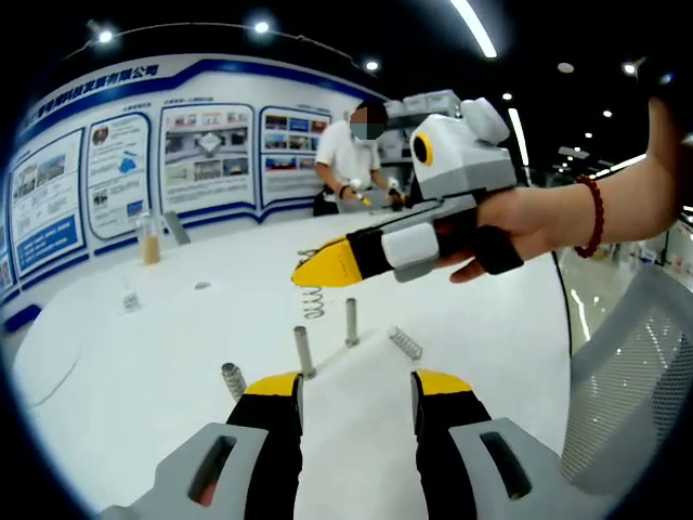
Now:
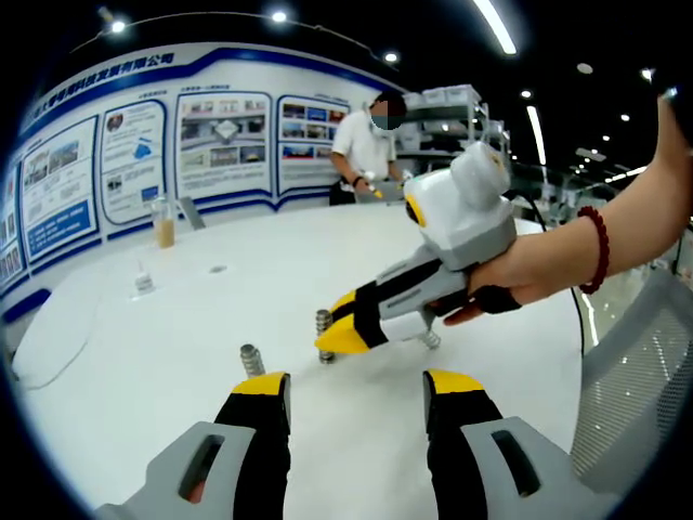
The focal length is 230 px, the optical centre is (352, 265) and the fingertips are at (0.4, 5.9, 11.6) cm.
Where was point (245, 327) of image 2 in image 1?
[228, 345]
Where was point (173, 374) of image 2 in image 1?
[161, 393]
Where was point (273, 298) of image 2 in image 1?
[255, 315]
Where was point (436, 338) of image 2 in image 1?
[418, 349]
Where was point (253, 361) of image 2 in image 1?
[235, 379]
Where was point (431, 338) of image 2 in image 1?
[413, 349]
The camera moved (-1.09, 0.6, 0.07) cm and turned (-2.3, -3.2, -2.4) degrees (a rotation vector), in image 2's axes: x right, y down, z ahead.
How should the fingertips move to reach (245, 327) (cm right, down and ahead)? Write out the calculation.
Same point in image 1: (228, 345)
Lens distortion: too large to triangulate
Depth by eye: about 26.2 cm
Right of the camera: about -13.6 cm
Down from the camera: about 7.9 cm
Offset = (right, down, depth) - fingertips = (-13.6, 7.9, 26.2) - (0.4, 5.9, 11.6) = (-14.0, 2.0, 14.6) cm
Between the fingers? no
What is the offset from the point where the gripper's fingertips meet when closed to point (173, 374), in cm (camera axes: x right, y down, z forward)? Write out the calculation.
Same point in image 1: (161, 393)
Lens distortion: too large to triangulate
Depth by eye: about 16.9 cm
Right of the camera: about -19.0 cm
Down from the camera: about 11.6 cm
Offset = (right, down, depth) - fingertips = (-19.0, 11.6, 16.9) - (0.4, 5.9, 11.6) = (-19.4, 5.7, 5.3) cm
Between the fingers? no
